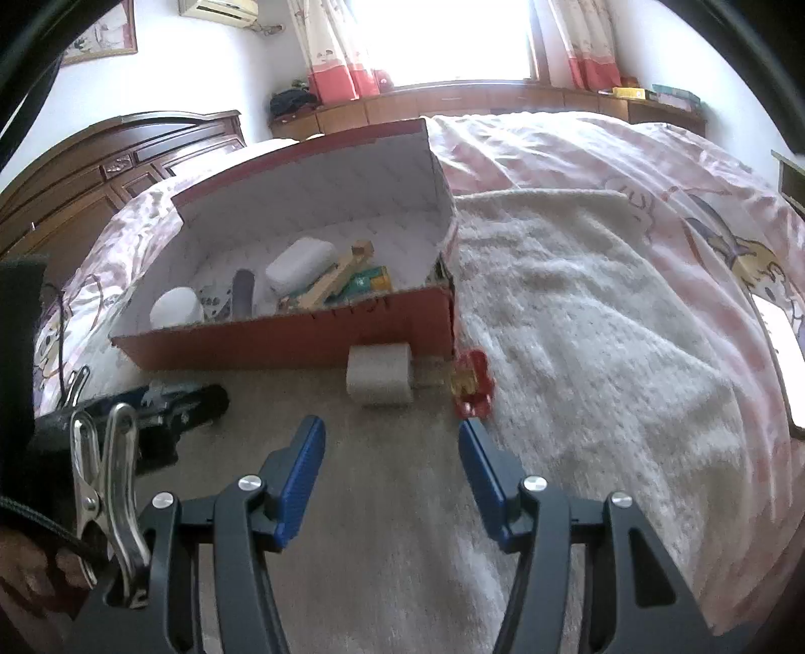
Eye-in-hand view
Is the width of the white charger cube @ (380, 375) shorter than 0.02 meters?
[1] No [2] Yes
Answer: [1] No
Going by the image alone, is the towel @ (579, 327) on the right or the left of the white charger cube @ (380, 375)?
[1] right [2] left
Answer: [1] right
